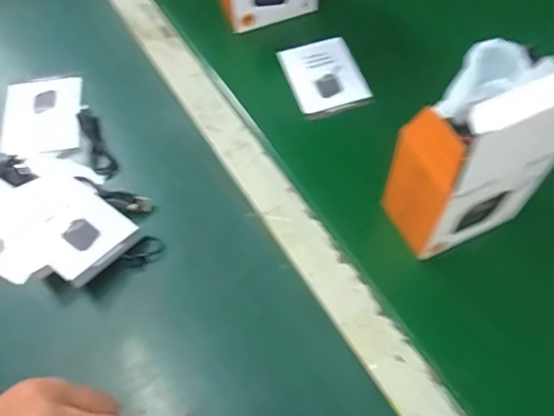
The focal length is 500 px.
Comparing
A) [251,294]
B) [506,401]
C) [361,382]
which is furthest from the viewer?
[506,401]

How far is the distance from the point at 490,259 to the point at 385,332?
270mm

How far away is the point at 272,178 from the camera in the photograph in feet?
1.503

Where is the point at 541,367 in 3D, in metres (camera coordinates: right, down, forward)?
(0.283, 0.171, 0.528)

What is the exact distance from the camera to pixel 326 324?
1.308 feet

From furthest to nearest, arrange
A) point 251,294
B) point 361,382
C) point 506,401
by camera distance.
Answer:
point 506,401 → point 251,294 → point 361,382

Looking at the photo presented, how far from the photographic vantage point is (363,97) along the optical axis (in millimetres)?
512

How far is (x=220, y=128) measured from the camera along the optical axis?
489 millimetres

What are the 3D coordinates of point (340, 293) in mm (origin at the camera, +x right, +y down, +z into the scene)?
(52, 70, 408)

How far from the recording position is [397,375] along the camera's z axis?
37.7 cm

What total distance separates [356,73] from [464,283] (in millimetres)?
281

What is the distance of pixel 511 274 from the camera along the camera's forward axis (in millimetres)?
584

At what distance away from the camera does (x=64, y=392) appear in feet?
0.708

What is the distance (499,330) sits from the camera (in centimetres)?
56.6

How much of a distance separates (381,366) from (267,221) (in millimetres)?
153

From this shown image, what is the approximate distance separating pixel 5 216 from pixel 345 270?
0.294 meters

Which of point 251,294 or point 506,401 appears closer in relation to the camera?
point 251,294

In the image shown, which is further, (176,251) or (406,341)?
(176,251)

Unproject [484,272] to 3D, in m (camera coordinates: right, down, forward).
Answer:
(0.249, 0.077, 0.595)

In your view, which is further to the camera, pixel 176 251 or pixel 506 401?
pixel 506 401

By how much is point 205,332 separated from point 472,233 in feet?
0.789

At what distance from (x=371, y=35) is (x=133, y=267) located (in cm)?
45.0

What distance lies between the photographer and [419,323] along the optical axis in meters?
0.598
